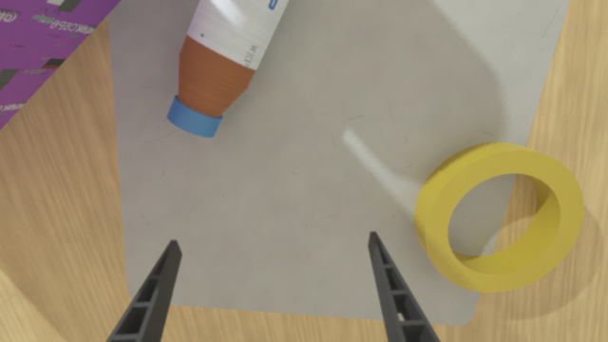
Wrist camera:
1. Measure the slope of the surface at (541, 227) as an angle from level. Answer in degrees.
about 90°
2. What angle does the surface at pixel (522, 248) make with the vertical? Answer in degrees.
about 0°
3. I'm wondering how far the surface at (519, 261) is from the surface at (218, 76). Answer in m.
about 0.242 meters
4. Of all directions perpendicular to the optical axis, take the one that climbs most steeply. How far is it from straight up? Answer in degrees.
about 72°
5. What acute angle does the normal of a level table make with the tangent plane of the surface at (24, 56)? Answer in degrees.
about 0°
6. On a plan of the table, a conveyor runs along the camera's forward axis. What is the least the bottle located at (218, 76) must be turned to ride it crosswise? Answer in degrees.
about 62°
